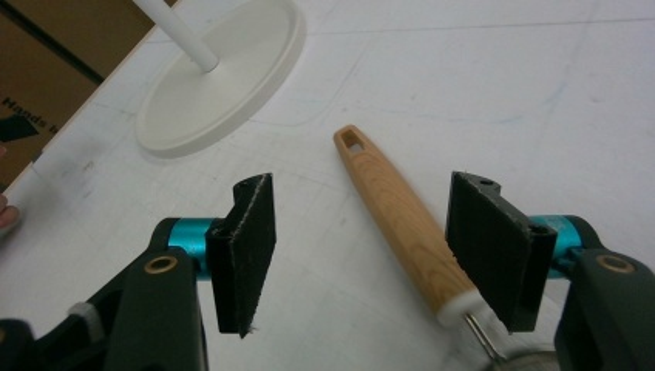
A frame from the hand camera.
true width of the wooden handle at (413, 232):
22 mm
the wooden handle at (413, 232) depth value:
147 mm
